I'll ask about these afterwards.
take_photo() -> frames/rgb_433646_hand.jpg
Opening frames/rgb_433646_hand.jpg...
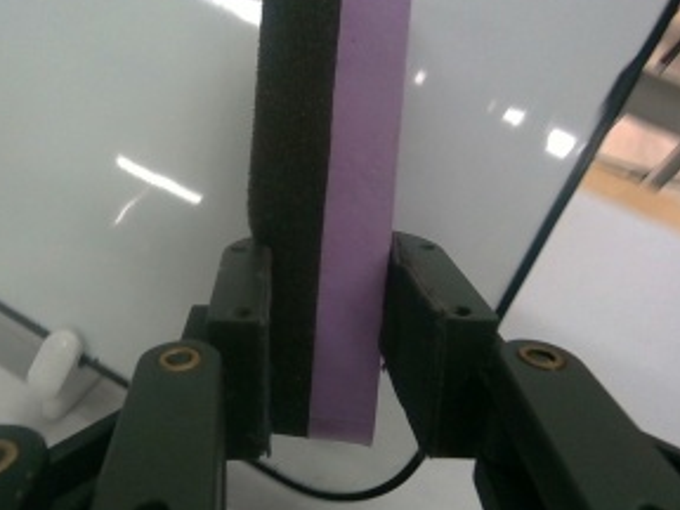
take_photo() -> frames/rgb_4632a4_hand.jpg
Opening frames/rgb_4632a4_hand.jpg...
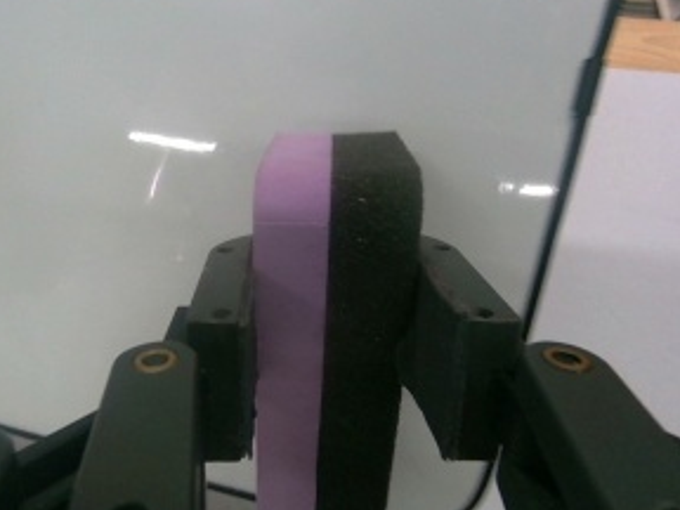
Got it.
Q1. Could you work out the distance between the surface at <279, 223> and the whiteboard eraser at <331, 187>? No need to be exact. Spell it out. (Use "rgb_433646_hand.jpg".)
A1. One centimetre.

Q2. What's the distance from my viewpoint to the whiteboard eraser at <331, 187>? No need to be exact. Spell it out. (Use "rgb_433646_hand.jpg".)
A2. Nine centimetres.

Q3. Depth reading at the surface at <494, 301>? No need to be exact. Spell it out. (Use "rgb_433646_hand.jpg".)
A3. Fifteen centimetres.

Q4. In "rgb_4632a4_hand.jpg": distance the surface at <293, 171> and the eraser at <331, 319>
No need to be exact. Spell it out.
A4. Three centimetres.

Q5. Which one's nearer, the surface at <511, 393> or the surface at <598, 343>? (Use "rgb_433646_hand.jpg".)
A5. The surface at <511, 393>.

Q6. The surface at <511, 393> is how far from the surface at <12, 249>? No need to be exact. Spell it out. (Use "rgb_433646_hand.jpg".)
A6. Sixteen centimetres.

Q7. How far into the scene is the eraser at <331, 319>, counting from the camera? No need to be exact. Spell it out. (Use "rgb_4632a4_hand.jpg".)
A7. Nine centimetres.

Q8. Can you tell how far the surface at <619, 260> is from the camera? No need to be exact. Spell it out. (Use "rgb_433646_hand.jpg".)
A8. Thirty-four centimetres.

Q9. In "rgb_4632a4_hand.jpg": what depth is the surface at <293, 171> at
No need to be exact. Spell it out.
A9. Nine centimetres.

